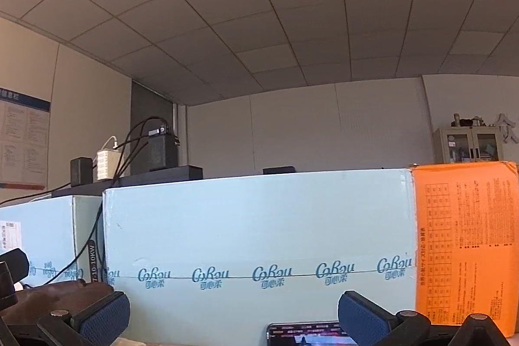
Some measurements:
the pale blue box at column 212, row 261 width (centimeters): 21.0
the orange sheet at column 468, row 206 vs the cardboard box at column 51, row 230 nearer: orange sheet
